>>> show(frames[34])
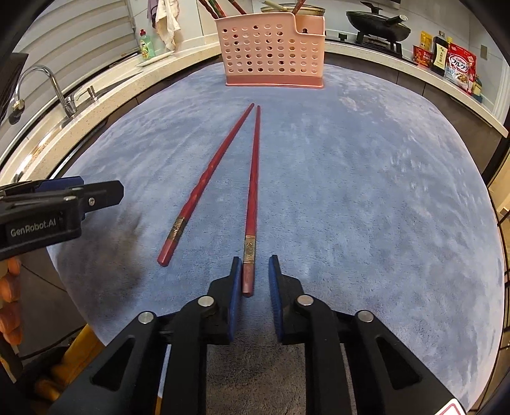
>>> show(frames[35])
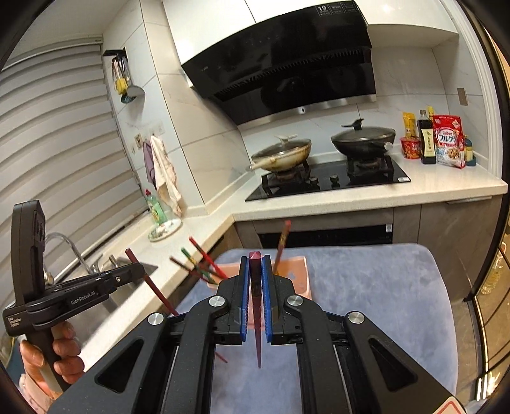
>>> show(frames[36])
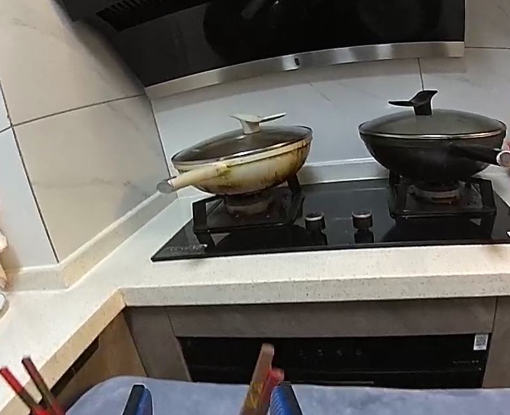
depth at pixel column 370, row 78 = 105.2 centimetres
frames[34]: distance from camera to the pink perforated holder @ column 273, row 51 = 24.3 centimetres
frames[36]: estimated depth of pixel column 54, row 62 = 81.3 centimetres
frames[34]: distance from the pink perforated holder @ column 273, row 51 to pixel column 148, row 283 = 35.7 centimetres
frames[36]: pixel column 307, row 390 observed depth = 46.9 centimetres
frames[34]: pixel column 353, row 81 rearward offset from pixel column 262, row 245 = 18.6 centimetres
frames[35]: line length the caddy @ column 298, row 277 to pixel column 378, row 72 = 117.8 centimetres
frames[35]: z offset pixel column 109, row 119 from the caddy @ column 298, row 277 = 49.1 centimetres
